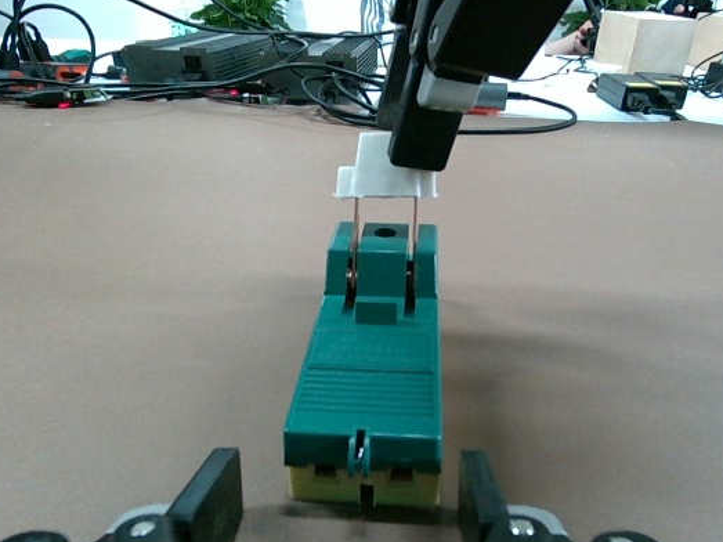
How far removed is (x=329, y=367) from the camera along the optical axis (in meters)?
0.164

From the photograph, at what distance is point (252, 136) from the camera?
1.700 ft

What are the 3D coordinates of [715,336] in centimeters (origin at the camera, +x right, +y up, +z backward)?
(15.7, -2.9, -22.5)

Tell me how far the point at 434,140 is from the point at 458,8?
0.169ft

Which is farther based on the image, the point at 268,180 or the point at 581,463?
the point at 268,180

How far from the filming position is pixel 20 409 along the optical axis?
194 mm

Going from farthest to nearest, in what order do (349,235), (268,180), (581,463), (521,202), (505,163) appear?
(505,163)
(268,180)
(521,202)
(349,235)
(581,463)

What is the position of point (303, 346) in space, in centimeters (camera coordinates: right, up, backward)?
(-2.4, -3.2, -22.5)

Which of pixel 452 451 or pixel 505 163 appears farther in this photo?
pixel 505 163

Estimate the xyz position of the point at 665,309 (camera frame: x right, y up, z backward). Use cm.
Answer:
(14.5, -1.8, -24.5)

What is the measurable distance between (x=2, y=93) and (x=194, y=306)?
565 millimetres

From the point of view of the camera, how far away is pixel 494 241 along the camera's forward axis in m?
0.315

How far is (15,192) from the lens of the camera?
388 mm

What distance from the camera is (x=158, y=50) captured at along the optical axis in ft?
2.261

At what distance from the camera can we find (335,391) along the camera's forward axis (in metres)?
0.155

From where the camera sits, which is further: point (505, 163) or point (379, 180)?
point (505, 163)

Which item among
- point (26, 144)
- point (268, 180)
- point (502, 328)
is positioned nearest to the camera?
point (502, 328)

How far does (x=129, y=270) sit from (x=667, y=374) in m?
0.260

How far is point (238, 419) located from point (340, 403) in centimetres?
5.4

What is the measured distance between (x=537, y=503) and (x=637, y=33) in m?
0.970

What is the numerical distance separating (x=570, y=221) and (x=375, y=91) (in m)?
0.366

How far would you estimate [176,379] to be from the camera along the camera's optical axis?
20.7 centimetres

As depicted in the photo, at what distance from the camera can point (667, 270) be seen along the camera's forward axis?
0.281m
